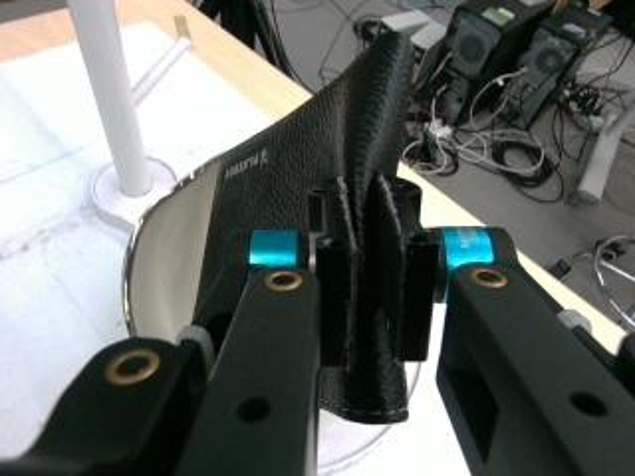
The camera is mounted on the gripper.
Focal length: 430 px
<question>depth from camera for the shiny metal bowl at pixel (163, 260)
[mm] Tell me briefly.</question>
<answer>208 mm.</answer>
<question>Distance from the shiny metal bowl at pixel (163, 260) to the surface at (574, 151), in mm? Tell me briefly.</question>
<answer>roughly 1695 mm</answer>
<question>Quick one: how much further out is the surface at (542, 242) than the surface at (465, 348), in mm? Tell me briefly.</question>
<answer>The surface at (542, 242) is farther by 1183 mm.</answer>
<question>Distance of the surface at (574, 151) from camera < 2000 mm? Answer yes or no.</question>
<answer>Yes</answer>
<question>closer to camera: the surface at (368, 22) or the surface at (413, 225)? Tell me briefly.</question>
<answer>The surface at (413, 225) is nearer the lens.</answer>
